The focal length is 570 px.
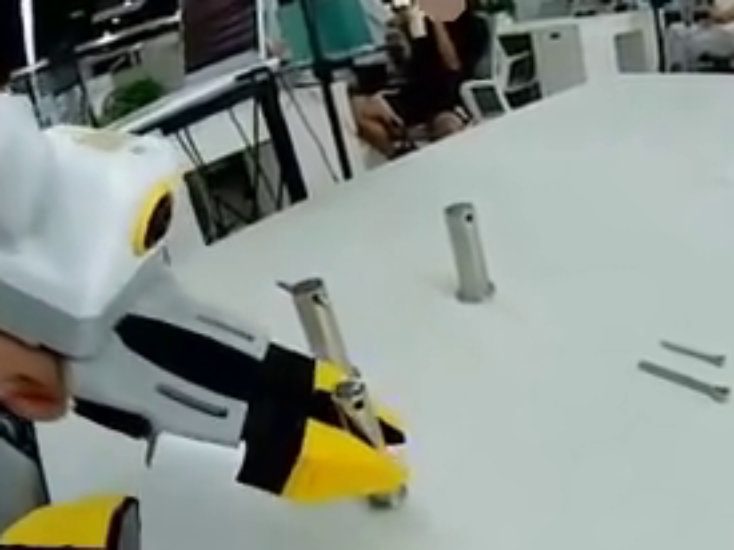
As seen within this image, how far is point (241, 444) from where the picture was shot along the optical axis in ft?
0.62

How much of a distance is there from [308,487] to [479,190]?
44.0cm

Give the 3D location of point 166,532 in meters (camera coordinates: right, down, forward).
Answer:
(-0.101, 0.127, 0.247)

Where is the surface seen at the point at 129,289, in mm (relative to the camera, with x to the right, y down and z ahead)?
(-85, 6, 190)

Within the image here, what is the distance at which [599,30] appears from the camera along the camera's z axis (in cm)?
313.7

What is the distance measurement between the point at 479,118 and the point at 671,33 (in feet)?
7.48

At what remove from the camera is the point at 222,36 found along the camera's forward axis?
793 millimetres

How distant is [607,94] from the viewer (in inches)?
34.92

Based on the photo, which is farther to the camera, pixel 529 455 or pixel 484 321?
pixel 484 321

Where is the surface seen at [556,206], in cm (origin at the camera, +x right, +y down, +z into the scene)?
(17.0, -6.1, 48.6)

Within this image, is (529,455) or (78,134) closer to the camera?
(78,134)

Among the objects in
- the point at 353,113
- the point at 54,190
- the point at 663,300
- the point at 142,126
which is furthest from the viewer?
the point at 353,113

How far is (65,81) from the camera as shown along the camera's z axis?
4.50m

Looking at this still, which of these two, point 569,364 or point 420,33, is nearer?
point 569,364

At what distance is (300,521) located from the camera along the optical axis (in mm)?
237

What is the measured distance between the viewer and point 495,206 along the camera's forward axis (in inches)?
20.66

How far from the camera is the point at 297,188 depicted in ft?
3.27

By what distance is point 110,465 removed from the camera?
1.005 ft

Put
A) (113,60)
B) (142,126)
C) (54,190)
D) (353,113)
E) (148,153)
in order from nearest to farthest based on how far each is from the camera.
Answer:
1. (54,190)
2. (148,153)
3. (142,126)
4. (353,113)
5. (113,60)

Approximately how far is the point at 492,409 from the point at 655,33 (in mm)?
4074

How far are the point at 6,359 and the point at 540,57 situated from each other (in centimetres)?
366.8

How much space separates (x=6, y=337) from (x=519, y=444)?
0.715 ft

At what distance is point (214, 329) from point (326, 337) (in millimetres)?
92
